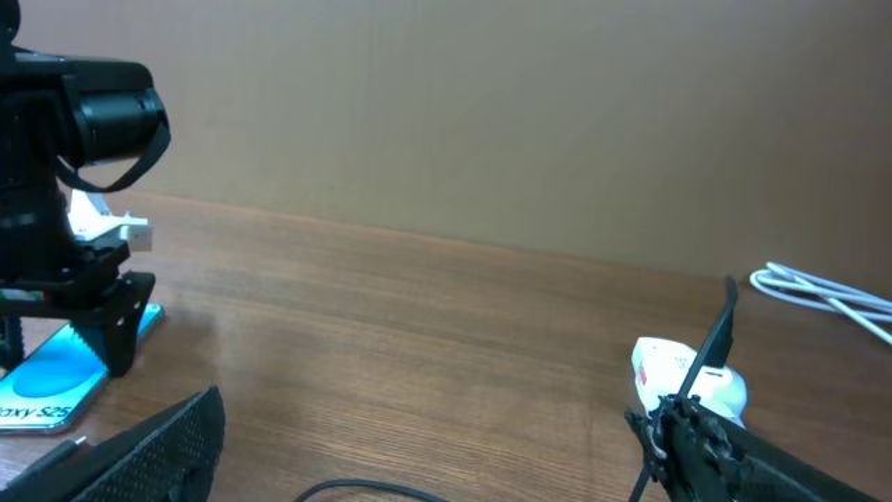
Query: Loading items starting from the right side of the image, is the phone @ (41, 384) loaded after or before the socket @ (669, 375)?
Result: after
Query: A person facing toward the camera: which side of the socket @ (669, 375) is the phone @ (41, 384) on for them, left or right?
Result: right
